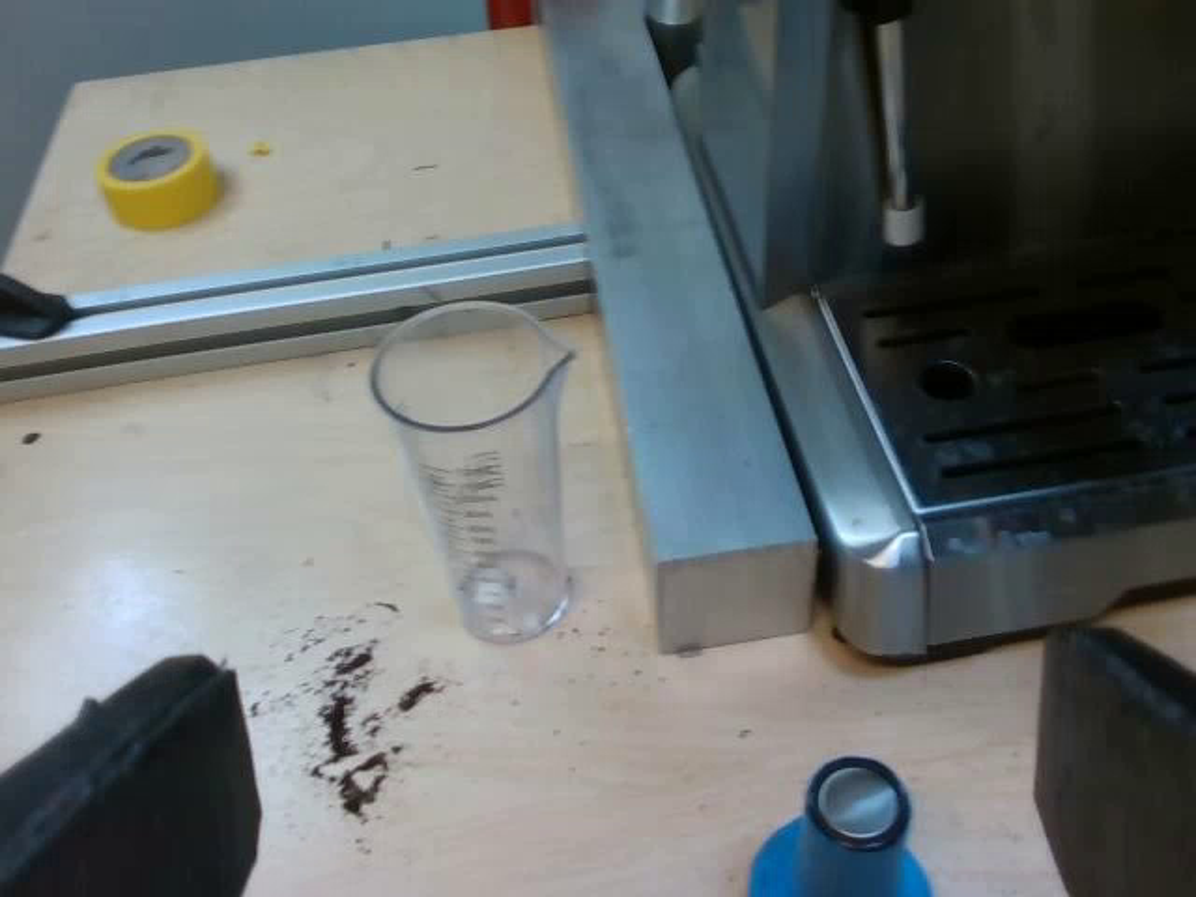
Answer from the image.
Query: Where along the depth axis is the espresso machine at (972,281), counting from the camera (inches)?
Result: 16.4 inches
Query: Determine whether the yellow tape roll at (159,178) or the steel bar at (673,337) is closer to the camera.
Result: the steel bar
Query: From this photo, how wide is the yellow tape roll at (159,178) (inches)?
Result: 2.2 inches
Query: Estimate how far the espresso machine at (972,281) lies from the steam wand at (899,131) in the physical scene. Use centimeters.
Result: 7.3 centimeters
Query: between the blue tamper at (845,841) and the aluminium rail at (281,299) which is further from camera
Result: the aluminium rail
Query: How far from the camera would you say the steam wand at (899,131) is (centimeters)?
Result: 37.1 centimeters
